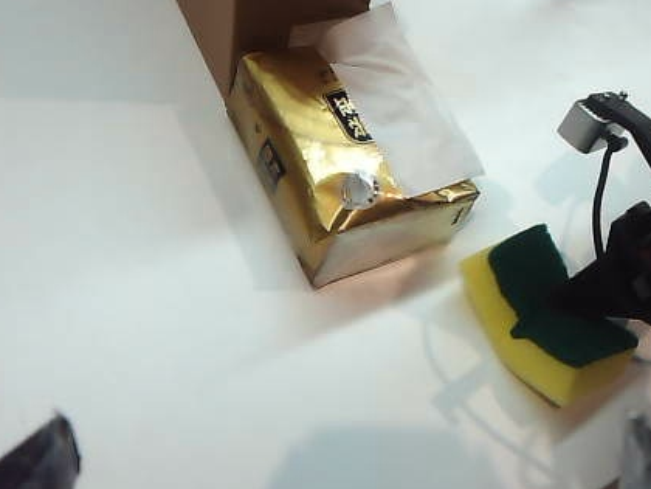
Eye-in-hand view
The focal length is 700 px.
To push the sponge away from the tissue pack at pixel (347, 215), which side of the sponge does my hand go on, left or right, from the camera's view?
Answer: left
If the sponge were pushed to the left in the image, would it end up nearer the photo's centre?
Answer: yes
